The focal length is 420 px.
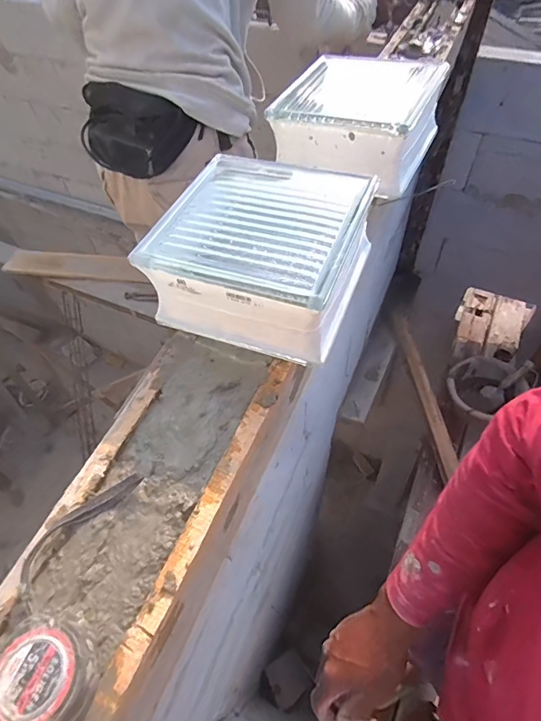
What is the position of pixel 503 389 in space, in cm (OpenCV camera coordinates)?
(83.8, 10.5, 151.4)

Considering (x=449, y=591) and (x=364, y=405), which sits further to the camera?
(x=364, y=405)

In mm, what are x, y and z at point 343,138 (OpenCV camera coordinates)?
(91, -279, 530)

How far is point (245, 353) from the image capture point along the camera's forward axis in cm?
43.6

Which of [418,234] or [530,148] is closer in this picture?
[530,148]

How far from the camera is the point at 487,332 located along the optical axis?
6.019ft

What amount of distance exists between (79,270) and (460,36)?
73.84 inches

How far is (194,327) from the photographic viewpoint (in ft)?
1.451

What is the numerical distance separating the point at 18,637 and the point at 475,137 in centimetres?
168.8

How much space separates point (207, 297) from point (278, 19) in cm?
82.1

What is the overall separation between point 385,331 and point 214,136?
99.1cm

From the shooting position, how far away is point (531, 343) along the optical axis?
6.480ft

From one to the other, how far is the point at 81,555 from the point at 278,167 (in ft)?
1.353

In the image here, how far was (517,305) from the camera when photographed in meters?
1.844

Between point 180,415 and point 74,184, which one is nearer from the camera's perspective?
point 180,415

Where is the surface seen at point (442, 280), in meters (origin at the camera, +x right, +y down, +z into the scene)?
(0.768, -0.358, 1.879)

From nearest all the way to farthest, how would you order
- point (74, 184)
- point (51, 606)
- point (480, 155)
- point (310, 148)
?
point (51, 606), point (310, 148), point (480, 155), point (74, 184)

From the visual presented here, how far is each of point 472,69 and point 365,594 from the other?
259.3 centimetres

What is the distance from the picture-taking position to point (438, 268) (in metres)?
1.836

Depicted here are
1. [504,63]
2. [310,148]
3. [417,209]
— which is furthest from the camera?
[417,209]

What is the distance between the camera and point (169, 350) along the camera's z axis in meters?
0.441

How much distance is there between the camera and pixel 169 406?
1.335 feet

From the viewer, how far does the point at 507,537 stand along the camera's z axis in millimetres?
378
